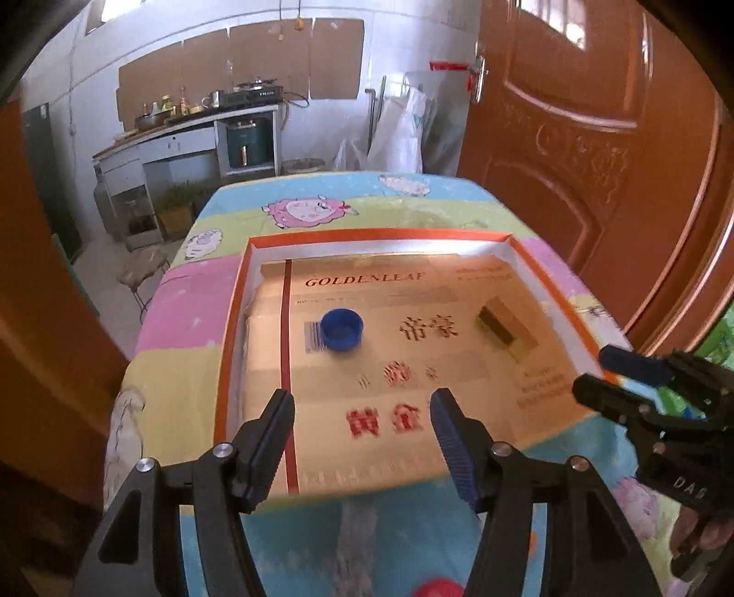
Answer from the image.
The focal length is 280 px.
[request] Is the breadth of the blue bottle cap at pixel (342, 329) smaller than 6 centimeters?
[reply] Yes
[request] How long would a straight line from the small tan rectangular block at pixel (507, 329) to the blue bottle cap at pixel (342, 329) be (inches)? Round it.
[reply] About 5 inches.
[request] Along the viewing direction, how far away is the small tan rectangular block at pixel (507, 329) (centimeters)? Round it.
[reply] Its depth is about 21 centimeters.
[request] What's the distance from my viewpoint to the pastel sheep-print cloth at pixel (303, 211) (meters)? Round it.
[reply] About 0.37 meters from the camera.
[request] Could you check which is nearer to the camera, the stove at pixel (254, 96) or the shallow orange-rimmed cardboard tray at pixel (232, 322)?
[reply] The shallow orange-rimmed cardboard tray.
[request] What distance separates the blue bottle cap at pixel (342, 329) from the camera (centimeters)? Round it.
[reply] Looks like 20 centimeters.
